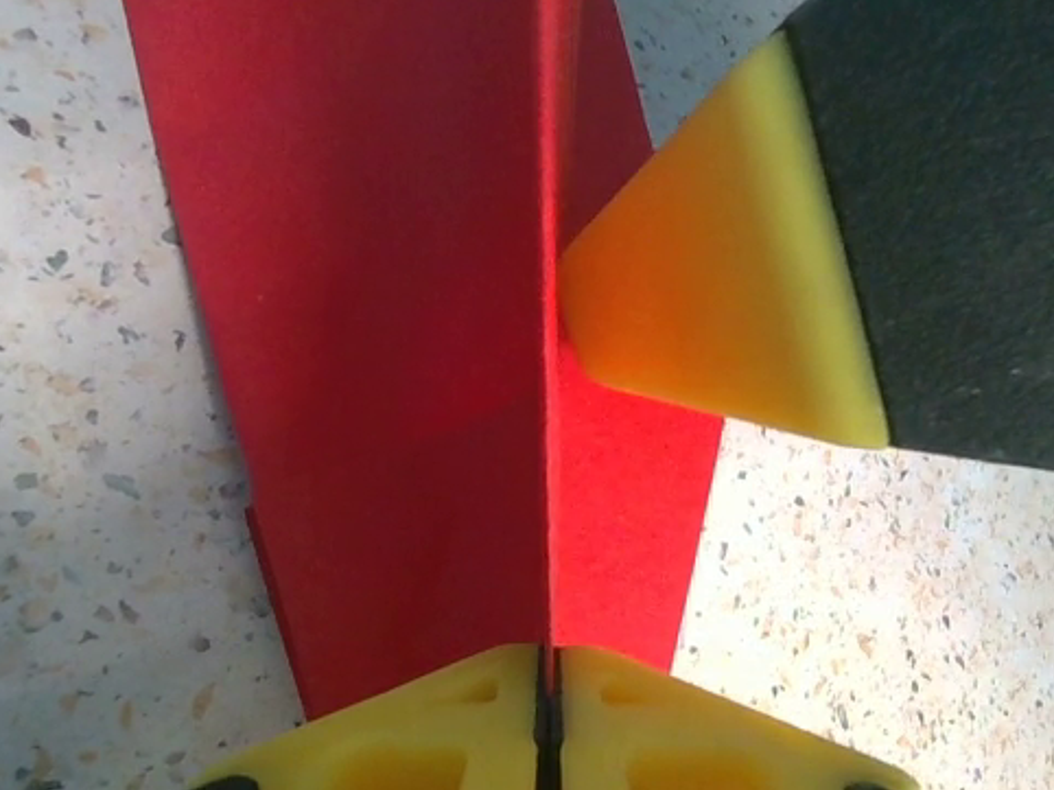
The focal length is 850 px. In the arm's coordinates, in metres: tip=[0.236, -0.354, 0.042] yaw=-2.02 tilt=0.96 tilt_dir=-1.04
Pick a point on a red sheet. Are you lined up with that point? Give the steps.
Red sheet: at (375, 40)
Spot straight below the gripper: (412, 674)
Gap right in the picture: about -0.012 m
Gap up in the picture: about 0.096 m
Picture right, in the arm's axes = (cos(yaw), sin(yaw)) = (cos(-2.02), sin(-2.02)) = (-0.434, -0.901)
Picture up, in the arm's axes = (-sin(yaw), cos(yaw)) = (0.901, -0.434)
Move = gap right * picture right + gap up * picture up = -0.012 * (-0.434, -0.901) + 0.096 * (0.901, -0.434) = (0.092, -0.031) m
New position = tip + move = (0.236, -0.354) + (0.092, -0.031) = (0.328, -0.385) m
Distance to move = sqrt(0.092^2 + (-0.031)^2) = 0.097 m
Lined up (within 0.02 m)? 0.097 >= 0.02, so no
